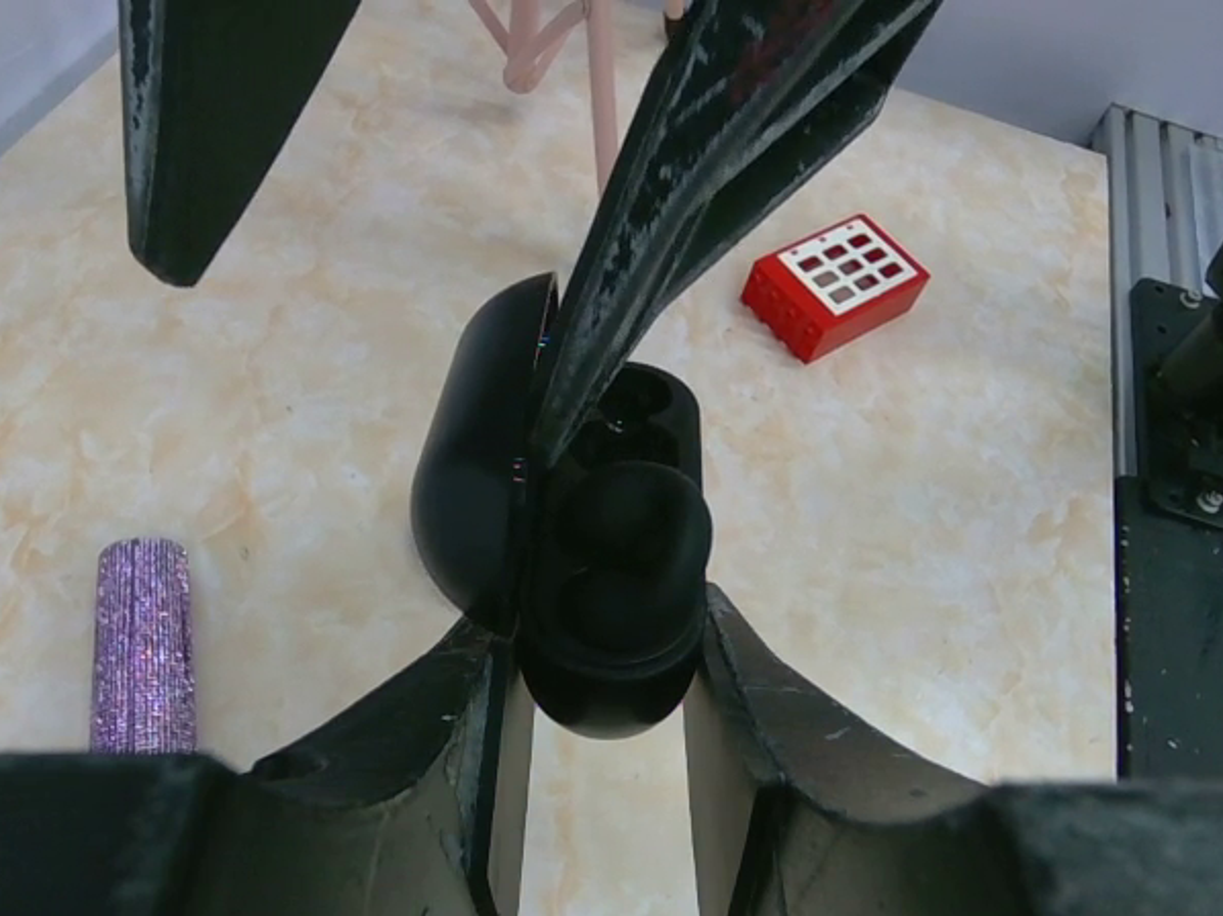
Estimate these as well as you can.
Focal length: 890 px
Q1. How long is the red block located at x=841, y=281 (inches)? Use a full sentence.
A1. The actual length of the red block located at x=841, y=281 is close to 4.0 inches.

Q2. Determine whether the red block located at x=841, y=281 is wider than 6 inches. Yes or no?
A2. No.

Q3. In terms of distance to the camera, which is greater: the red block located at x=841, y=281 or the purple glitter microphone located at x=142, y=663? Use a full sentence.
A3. Between the red block located at x=841, y=281 and the purple glitter microphone located at x=142, y=663, the object deeper in the scene is the red block.

